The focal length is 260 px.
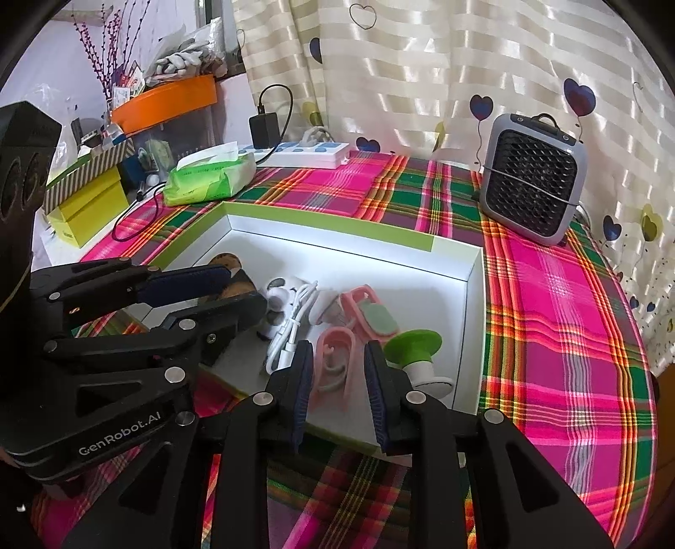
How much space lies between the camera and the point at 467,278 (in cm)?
18.5

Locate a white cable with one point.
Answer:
(291, 330)

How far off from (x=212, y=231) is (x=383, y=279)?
173mm

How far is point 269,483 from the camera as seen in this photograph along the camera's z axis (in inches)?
3.94

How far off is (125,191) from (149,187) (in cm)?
9.3

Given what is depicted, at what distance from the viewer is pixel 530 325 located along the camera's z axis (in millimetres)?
156

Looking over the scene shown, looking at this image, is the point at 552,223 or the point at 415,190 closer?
the point at 552,223

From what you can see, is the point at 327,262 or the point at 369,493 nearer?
the point at 369,493

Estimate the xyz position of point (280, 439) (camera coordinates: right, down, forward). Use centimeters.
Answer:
(-1.6, 4.6, 6.5)

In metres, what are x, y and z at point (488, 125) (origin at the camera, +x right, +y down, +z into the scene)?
(0.246, -0.254, 0.306)

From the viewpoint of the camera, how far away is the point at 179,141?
429 millimetres

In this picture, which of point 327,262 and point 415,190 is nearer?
point 327,262

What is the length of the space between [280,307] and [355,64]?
1.345 feet

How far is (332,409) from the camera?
0.130m

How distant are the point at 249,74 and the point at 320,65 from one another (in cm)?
15.6

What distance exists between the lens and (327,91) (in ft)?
1.207

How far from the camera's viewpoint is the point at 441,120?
0.342 meters

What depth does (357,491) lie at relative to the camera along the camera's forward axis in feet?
0.317
